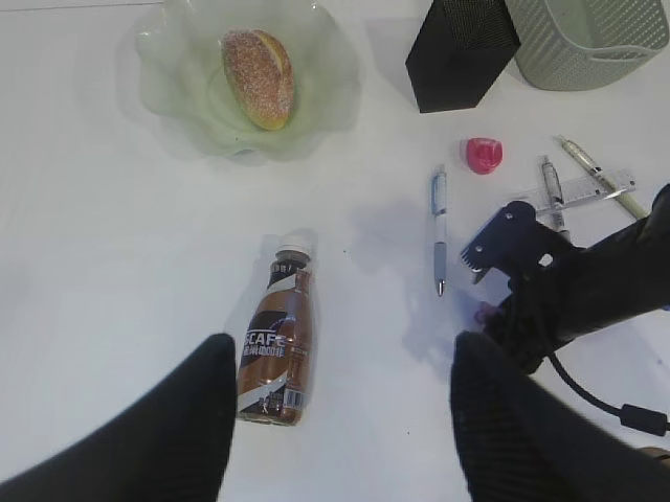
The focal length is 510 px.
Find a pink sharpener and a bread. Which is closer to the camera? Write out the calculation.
Pink sharpener: pixel (482, 156), depth ≈ 56.9 cm
Bread: pixel (257, 78), depth ≈ 50.1 cm
Comparison: 50.1 < 56.9
Answer: bread
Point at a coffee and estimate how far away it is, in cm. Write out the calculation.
Position in the image: (277, 350)
Opposite edges: (269, 423), (292, 233)
Size in pixels = sqrt((292 - 269)^2 + (423 - 233)^2) = 191 px
Actual size ≈ 16.7 cm
Distance = focal length * actual size / size in pixels = 510 * 16.7 / 191 = 44.6 cm
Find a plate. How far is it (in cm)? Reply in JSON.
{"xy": [169, 63], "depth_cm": 52.6}
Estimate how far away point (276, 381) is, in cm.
40.9
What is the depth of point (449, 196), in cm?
56.4
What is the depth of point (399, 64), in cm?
61.4
